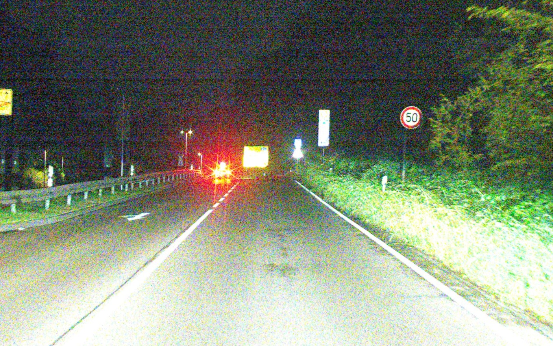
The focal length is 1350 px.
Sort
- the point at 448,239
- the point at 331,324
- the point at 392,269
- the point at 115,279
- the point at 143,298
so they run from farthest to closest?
1. the point at 448,239
2. the point at 392,269
3. the point at 115,279
4. the point at 143,298
5. the point at 331,324

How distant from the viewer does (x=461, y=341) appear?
11247 mm

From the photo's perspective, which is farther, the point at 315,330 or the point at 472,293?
the point at 472,293

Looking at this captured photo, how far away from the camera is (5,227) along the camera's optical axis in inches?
1108

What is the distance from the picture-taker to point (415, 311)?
13369 mm

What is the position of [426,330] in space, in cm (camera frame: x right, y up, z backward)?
(133, -139, -1194)

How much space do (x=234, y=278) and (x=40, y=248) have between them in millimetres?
6999

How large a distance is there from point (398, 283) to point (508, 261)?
5.19 feet

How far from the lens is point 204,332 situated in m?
11.8

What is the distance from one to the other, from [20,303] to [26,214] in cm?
1729

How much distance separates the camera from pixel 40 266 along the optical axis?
61.6ft

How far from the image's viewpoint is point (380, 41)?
67.8 m

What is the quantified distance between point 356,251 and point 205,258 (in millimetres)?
2631

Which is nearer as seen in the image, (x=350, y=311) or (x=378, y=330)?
(x=378, y=330)

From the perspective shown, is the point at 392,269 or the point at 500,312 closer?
the point at 500,312

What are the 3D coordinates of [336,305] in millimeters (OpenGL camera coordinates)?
(624, -1358, -13948)

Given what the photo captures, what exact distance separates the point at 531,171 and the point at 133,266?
5.78m

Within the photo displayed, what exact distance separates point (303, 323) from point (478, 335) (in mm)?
1758

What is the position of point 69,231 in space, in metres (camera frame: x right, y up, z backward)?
(-4.26, -1.20, -27.84)

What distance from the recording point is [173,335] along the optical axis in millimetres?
11497

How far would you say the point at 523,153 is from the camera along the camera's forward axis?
20.2 meters

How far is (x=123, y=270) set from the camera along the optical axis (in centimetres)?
1813

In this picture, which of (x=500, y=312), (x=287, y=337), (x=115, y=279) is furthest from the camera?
(x=115, y=279)
